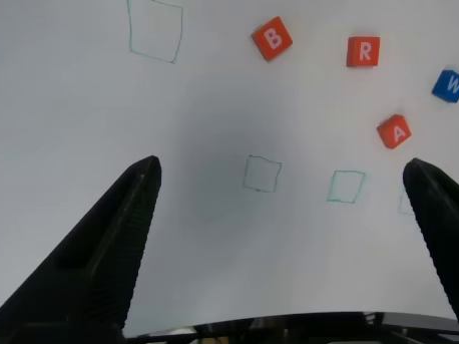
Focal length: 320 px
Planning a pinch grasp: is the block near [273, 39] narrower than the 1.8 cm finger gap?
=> Nope
